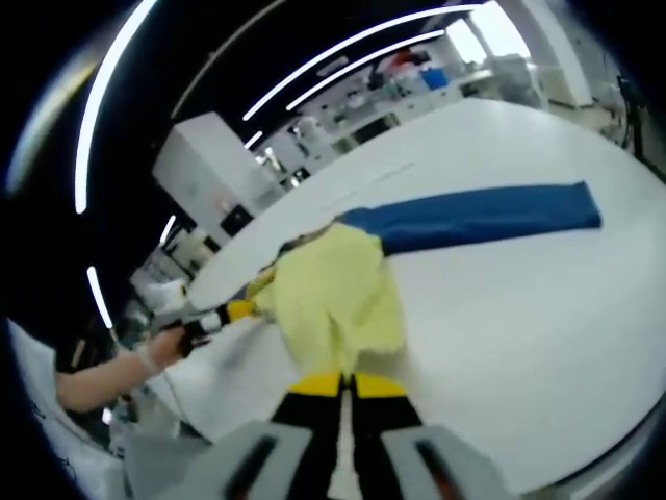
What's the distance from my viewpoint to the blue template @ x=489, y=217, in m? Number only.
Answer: 0.214
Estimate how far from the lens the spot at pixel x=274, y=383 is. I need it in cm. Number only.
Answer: 25.1
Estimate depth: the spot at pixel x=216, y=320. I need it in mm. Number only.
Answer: 302
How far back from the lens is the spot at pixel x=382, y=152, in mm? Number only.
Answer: 655
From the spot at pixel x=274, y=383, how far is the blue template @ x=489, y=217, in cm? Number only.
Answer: 34.5
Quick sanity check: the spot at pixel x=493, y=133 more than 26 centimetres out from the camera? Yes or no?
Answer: Yes
